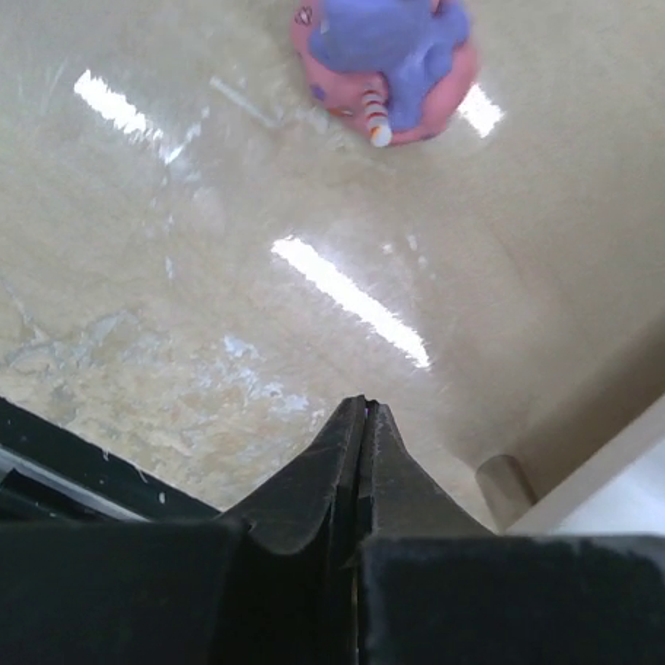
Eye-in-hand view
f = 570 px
Q1. The distance from the gripper fingertips to the shelf leg @ (505,483) is what? Give it in cm.
A1. 15.2 centimeters

Q2. How far does the purple-and-pink toy @ (385,45) sit to either side of the jaws? Give it in cm.
A2. 0.5 centimeters to the right

Q3. What advance is still needed to bring the fingertips level with the purple-and-pink toy @ (385,45)? Give it in cm.
A3. 8.5 centimeters

